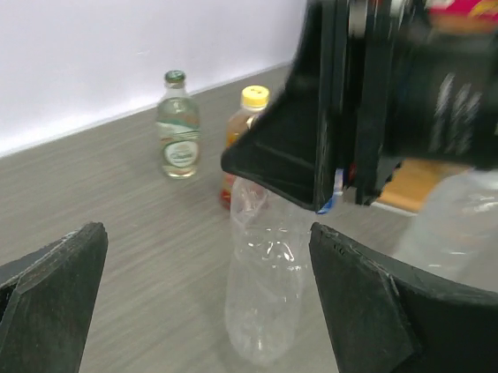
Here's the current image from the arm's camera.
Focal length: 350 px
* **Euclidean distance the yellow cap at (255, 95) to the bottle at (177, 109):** 13.2 centimetres
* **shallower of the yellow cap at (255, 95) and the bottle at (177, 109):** the yellow cap
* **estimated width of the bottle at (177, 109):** 5.9 centimetres
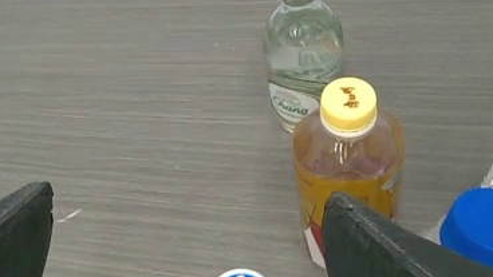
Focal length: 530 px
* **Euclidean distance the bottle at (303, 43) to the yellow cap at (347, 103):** 12.7 centimetres
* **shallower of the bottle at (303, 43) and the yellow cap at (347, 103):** the yellow cap
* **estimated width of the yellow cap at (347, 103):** 2.9 centimetres
